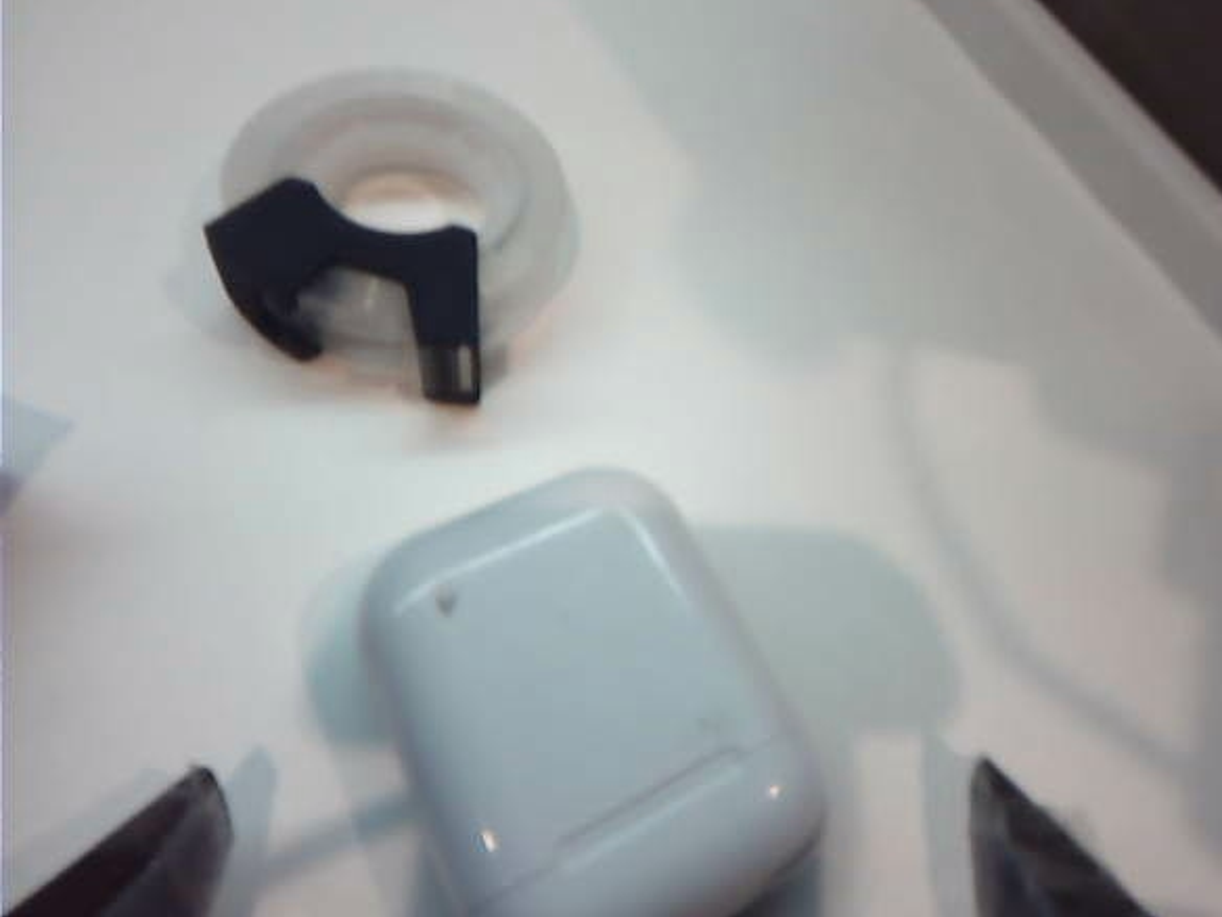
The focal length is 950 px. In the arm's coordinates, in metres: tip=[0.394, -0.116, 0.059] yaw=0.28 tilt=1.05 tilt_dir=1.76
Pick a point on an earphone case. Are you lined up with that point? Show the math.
Earphone case: at (586, 710)
Going straight down, the gripper lands at: (590, 809)
Offset right in the image ≈ 0.000 m
Offset up in the image ≈ 0.009 m
Image right, in the arm's axes = (cos(yaw), sin(yaw)) = (cos(0.28), sin(0.28)) = (0.961, 0.276)
Image up, in the arm's axes = (-sin(yaw), cos(yaw)) = (-0.276, 0.961)
Move = offset right × image right + offset up × image up = 0.000 × (0.961, 0.276) + 0.009 × (-0.276, 0.961) = (-0.002, 0.009) m
New position = tip + move = (0.394, -0.116) + (-0.002, 0.009) = (0.392, -0.107) m
Length of the move = √((-0.002)² + 0.009²) = 0.009 m
Lined up (within 0.02 m)? 0.009 < 0.02, so yes
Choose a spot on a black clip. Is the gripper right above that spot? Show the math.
Black clip: at (394, 258)
Going straight down, the gripper lands at: (590, 809)
Offset right in the image ≈ -0.031 m
Offset up in the image ≈ 0.069 m
Image right, in the arm's axes = (cos(yaw), sin(yaw)) = (cos(0.28), sin(0.28)) = (0.961, 0.276)
Image up, in the arm's axes = (-sin(yaw), cos(yaw)) = (-0.276, 0.961)
Move = offset right × image right + offset up × image up = -0.031 × (0.961, 0.276) + 0.069 × (-0.276, 0.961) = (-0.049, 0.058) m
New position = tip + move = (0.394, -0.116) + (-0.049, 0.058) = (0.345, -0.058) m
Length of the move = √((-0.049)² + 0.058²) = 0.076 m
Lined up (within 0.02 m)? 0.076 ≥ 0.02, so no
